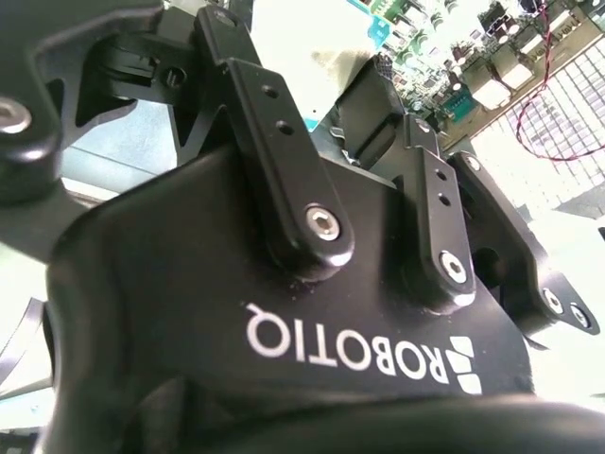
**Question:** What depth does the camera see the surface at [492, 252] at? A rough figure will do. Tell me briefly.
**Answer:** The depth is 5 inches.

**Question:** From the camera, how far is the surface at [81, 57]? A rough figure will do. Tell me briefly.
**Answer:** It's about 4 inches away.

**Question:** Depth to the surface at [128, 142], please. A rough figure will do. Tell me briefly.
**Answer:** Around 8 inches.

**Question:** How far does the surface at [159, 146] lie from the point of view of this shot? A rough figure will do. Tell me briefly.
**Answer:** Depth: 8 inches.

**Question:** Guess how far the surface at [115, 72] is from the lens. A rough figure will do. Tell me briefly.
**Answer:** It's roughly 4 inches from the lens.

**Question:** Which of the surface at [178, 58] and the surface at [269, 342] is at the greater distance from the camera? Tell me briefly.
**Answer:** Probably the surface at [178, 58].

**Question:** How much is the distance from the surface at [128, 142] to the surface at [115, 72]? A rough figure will do. Tell me briefly.
**Answer:** They're about 4 inches apart.

